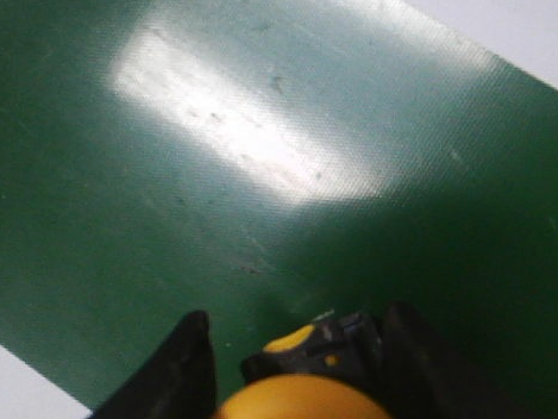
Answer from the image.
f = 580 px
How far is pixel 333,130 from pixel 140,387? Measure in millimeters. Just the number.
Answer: 102
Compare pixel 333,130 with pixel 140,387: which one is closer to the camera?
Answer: pixel 140,387
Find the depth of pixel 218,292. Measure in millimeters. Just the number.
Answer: 174
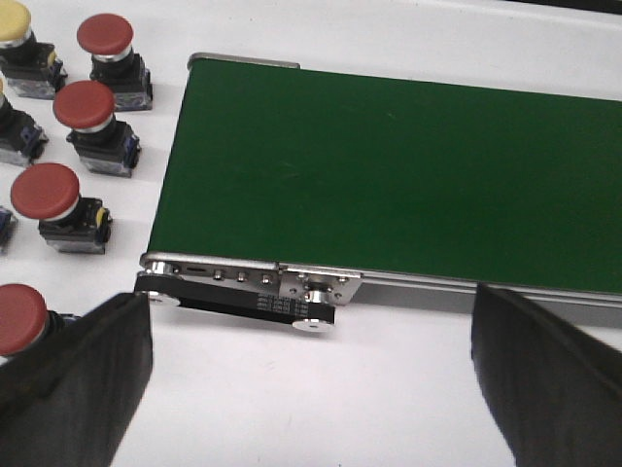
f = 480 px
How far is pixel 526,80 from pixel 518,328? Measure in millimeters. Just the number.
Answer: 415
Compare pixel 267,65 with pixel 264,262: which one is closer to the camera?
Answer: pixel 264,262
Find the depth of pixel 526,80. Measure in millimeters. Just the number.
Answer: 451
